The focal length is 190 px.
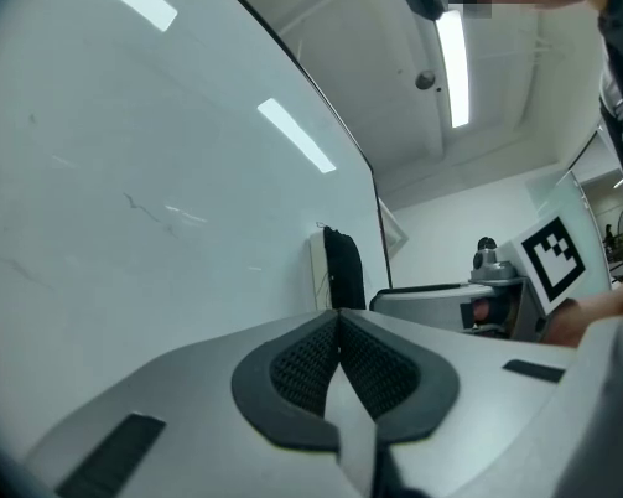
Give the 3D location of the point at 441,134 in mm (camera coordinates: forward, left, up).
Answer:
(1999, -1869, 1653)

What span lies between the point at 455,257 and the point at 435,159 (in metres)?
1.593

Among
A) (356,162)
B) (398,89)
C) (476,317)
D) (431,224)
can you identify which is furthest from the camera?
(431,224)

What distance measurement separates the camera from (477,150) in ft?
6.173

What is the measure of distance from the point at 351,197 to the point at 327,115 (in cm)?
18.1

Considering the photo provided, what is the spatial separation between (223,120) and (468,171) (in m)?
3.130

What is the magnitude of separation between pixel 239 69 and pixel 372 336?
0.263m

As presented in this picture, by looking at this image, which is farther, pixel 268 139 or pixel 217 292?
pixel 268 139

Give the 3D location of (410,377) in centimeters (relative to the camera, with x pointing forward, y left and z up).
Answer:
(5.5, -3.3, -4.7)

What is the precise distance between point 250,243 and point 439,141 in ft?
9.902

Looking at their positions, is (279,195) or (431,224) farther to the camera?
(431,224)

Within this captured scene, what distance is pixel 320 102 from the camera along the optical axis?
0.304m

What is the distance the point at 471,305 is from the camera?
0.355ft

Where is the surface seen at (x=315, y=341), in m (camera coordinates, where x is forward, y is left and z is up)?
(0.088, -0.001, -0.045)

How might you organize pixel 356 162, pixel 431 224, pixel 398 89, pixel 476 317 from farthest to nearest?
pixel 431 224 > pixel 398 89 > pixel 356 162 > pixel 476 317

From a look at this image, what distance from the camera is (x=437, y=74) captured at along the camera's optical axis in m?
1.191

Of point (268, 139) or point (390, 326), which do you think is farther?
point (268, 139)

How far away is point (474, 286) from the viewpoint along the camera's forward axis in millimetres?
127

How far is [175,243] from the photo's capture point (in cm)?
9.9

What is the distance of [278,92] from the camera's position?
0.198 metres

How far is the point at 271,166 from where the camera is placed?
176 millimetres

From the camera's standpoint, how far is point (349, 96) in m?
1.638

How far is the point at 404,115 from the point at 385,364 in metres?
2.678
